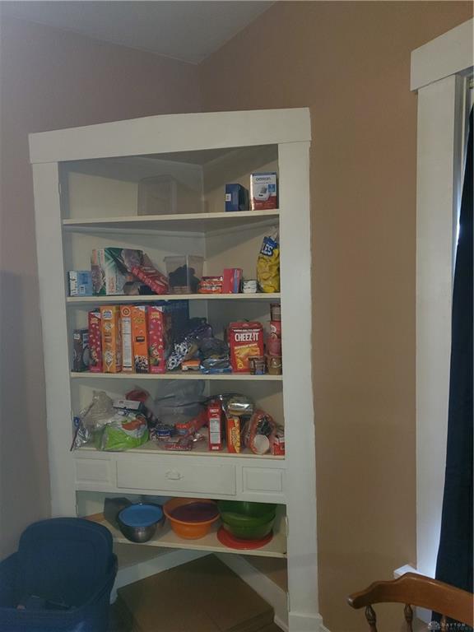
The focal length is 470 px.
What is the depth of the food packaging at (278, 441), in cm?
215.7
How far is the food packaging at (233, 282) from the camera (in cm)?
224.0
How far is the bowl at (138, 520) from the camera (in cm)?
236.8
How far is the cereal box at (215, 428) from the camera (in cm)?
219.2
